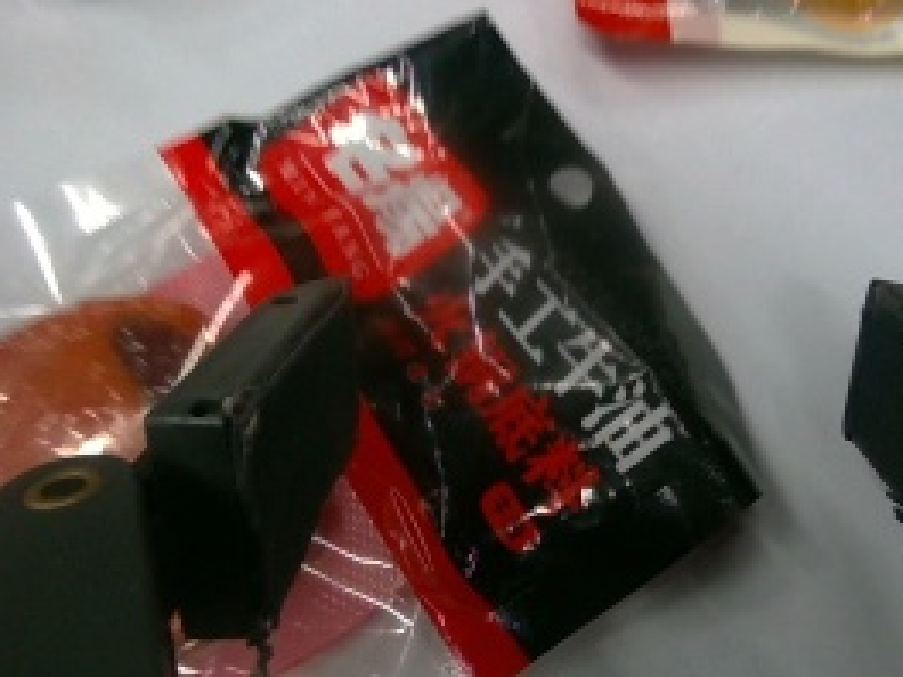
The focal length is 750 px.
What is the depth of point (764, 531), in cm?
11.3
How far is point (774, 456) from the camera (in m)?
0.119
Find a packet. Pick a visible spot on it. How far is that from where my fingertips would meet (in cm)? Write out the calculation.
Where the fingertips would meet: at (587, 336), depth ≈ 11.2 cm
Packet: at (548, 473), depth ≈ 10.6 cm
Ahead = object depth - fingertip depth = 10.6 - 11.2 = -0.6 cm
Right of the fingertips ≈ -0.6 cm
Down from the fingertips ≈ 1.9 cm
Straight-line distance = sqrt(ahead^2 + right^2 + down^2) = sqrt((-0.6)^2 + (-0.6)^2 + 1.9^2) = 2.1 cm
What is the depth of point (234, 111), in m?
0.168
